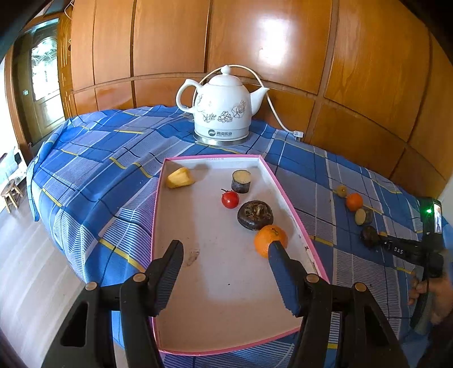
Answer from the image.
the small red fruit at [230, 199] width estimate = 2.6 cm
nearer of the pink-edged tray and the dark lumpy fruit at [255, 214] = The pink-edged tray
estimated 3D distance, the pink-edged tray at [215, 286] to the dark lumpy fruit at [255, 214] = 10.5 cm
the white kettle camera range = 35.5 cm
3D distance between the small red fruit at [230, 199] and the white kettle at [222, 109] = 22.6 cm
